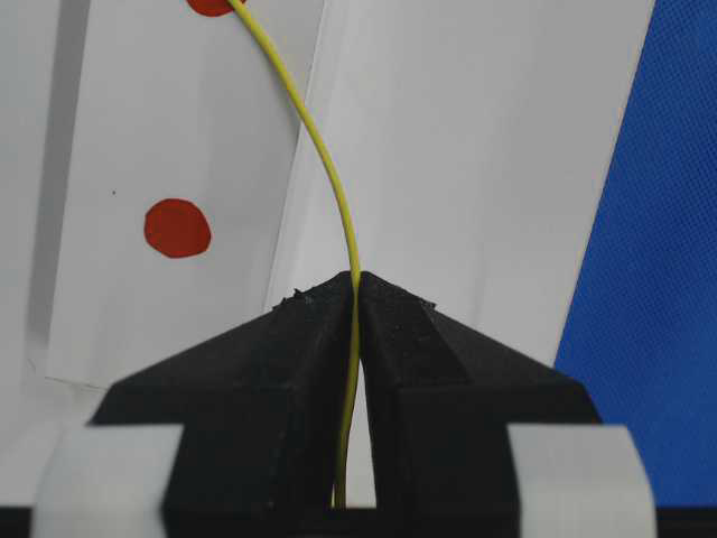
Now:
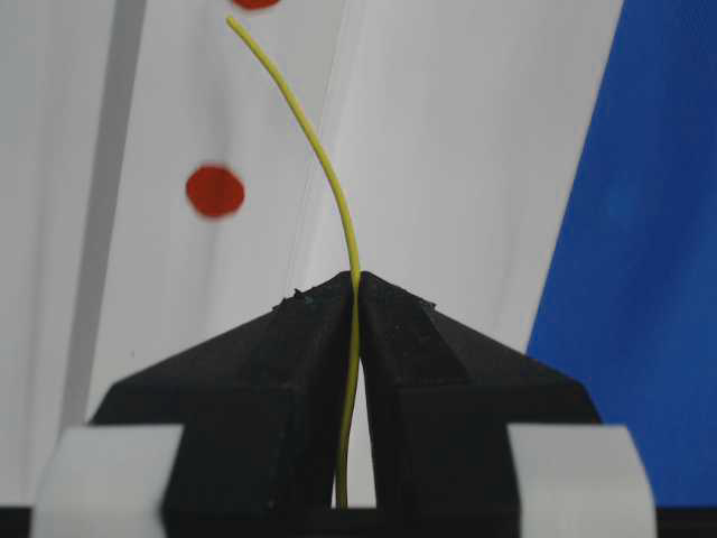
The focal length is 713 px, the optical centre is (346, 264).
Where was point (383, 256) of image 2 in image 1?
[412, 79]
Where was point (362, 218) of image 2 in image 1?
[386, 30]
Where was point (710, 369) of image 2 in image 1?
out of view
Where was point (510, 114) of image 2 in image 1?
out of view
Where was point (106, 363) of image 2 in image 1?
[74, 186]
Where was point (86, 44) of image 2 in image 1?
out of view
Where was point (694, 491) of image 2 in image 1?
out of view
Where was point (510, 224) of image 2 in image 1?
[564, 40]
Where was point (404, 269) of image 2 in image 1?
[438, 96]
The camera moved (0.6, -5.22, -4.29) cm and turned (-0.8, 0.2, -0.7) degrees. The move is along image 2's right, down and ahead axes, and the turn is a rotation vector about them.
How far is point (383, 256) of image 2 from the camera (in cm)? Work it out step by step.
Match in image 1: (412, 79)
Lens distortion: small
With the camera's turn undone = (412, 79) rotated by (0.8, -0.2, 0.7) degrees = (412, 69)
Disparity in y = 69 - 256 = -187 px
Pixels from centre = 69 - 264 = -195 px
Depth = (focal length * move down - pixels from centre * move ahead) / disparity = (713 * (-5.22) - (-195) * (-4.29)) / (-187) = (-3721.86 - 836.55) / (-187) = -4558.41 / (-187) = 24.4 cm
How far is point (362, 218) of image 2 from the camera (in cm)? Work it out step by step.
Match in image 1: (386, 30)
Lens distortion: small
With the camera's turn undone = (386, 30) rotated by (0.8, -0.2, 0.7) degrees = (387, 19)
Disparity in y = 19 - 218 = -199 px
Pixels from centre = 19 - 264 = -245 px
Depth = (focal length * move down - pixels from centre * move ahead) / disparity = (713 * (-5.22) - (-245) * (-4.29)) / (-199) = (-3721.86 - 1051.05) / (-199) = -4772.91 / (-199) = 24.0 cm
